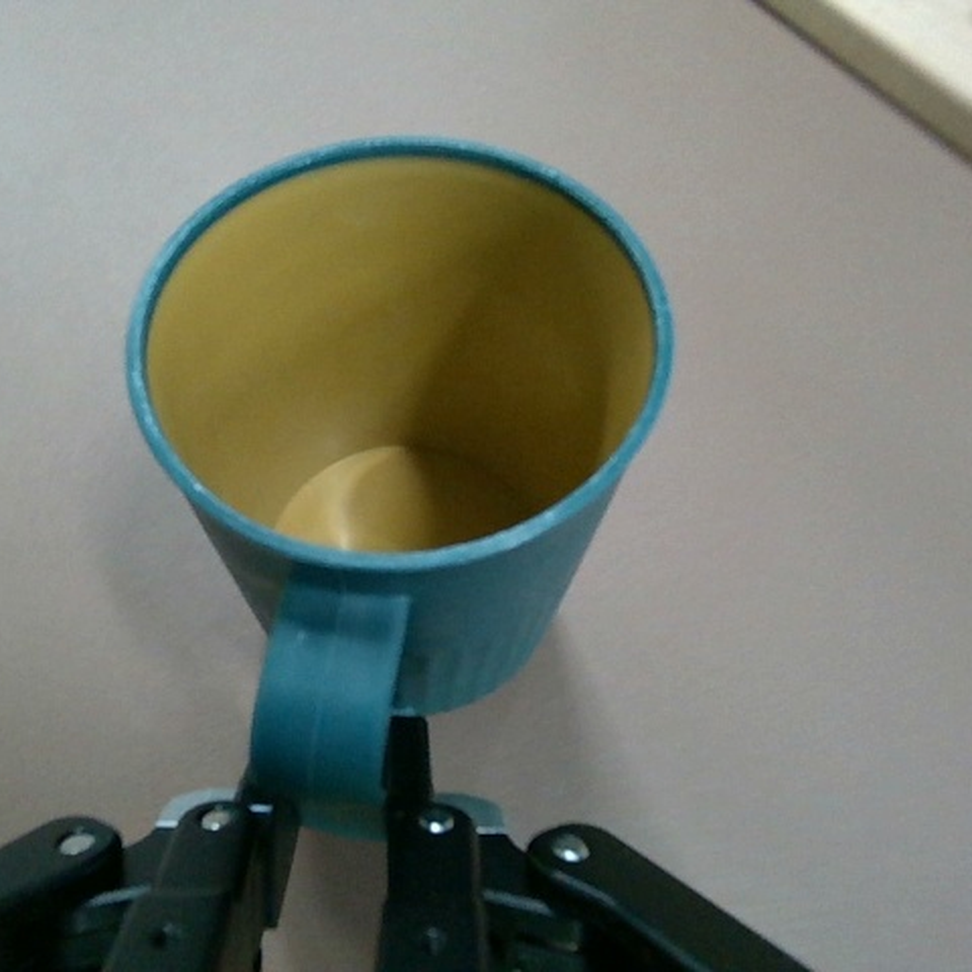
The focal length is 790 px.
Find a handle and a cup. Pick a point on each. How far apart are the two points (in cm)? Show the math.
Handle: at (322, 707), depth ≈ 10.3 cm
Cup: at (399, 345), depth ≈ 17.0 cm
Gap across the image ≈ 6.1 cm
Depth gap = 17.0 - 10.3 = 6.7 cm
Distance = √(gap across the image² + depth gap²) = √(6.1² + 6.7²) = 9.1 cm
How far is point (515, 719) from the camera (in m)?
0.184
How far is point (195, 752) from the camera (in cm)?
18.2
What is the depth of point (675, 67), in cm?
30.4
